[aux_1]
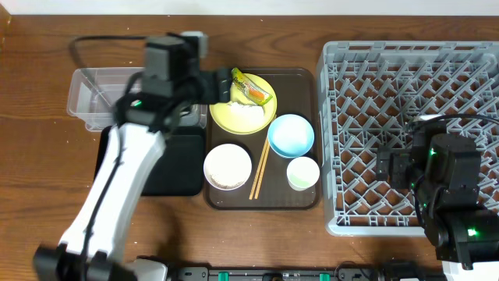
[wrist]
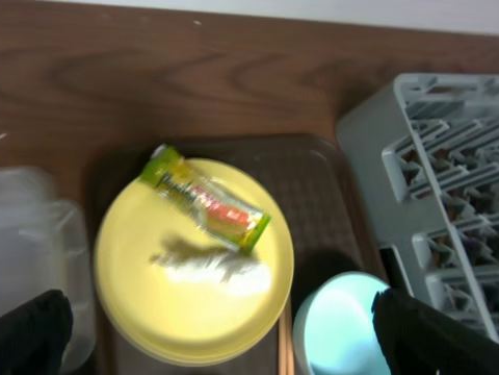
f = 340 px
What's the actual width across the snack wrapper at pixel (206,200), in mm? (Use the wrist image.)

42 millimetres

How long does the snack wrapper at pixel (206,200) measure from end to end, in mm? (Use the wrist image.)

132 millimetres

